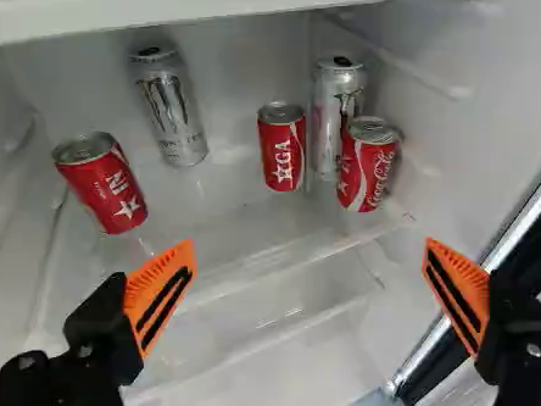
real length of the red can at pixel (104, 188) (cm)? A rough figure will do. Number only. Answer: 11
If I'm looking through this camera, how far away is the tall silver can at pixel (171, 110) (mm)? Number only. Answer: 355
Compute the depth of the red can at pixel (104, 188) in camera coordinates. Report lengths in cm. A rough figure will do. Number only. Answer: 29
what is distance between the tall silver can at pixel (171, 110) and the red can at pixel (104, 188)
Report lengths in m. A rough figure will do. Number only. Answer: 0.12
